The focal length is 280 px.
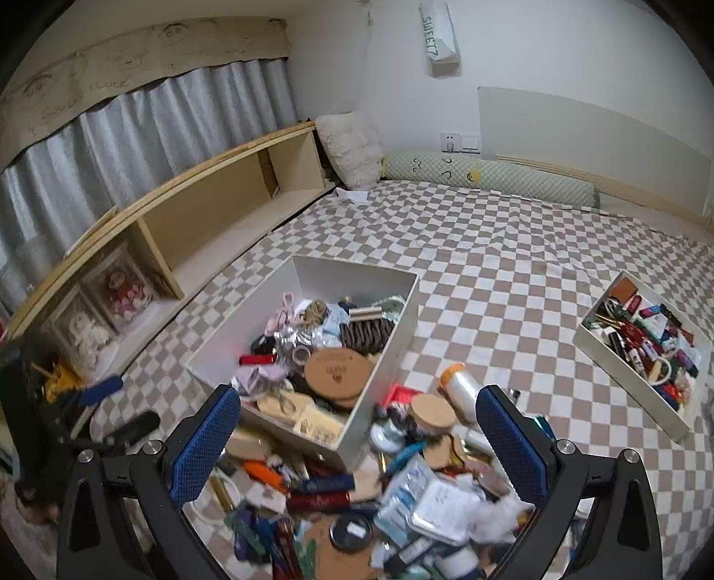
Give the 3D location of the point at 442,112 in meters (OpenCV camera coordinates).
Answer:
(0.348, -0.741, 0.947)

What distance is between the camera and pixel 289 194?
3.638 ft

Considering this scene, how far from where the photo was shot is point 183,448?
62 mm

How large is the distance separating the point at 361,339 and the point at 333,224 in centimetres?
50.1

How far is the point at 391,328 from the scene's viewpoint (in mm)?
461

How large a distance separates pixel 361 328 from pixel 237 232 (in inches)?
26.27

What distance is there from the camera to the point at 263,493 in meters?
0.280

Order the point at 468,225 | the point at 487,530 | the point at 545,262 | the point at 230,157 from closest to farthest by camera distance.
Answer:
the point at 487,530
the point at 545,262
the point at 230,157
the point at 468,225

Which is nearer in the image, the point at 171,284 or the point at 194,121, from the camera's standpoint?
the point at 171,284

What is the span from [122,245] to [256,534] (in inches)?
26.78

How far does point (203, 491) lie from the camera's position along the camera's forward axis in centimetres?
28.2

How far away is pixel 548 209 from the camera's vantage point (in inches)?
29.56

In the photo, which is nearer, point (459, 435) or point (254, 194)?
point (459, 435)

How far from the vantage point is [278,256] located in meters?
0.758

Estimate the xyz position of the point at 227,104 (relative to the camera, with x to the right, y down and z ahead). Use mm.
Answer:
(-526, -767, 863)

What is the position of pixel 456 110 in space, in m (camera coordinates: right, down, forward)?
(0.397, -0.736, 0.915)

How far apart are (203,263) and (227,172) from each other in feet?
1.320

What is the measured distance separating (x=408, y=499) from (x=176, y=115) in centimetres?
120.2

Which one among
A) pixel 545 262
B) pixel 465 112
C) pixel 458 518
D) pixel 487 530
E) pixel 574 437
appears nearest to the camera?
pixel 487 530

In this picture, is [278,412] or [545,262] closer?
[278,412]

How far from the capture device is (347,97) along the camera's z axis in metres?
1.080

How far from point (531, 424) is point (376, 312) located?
0.402 m

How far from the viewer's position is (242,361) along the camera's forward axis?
1.461ft
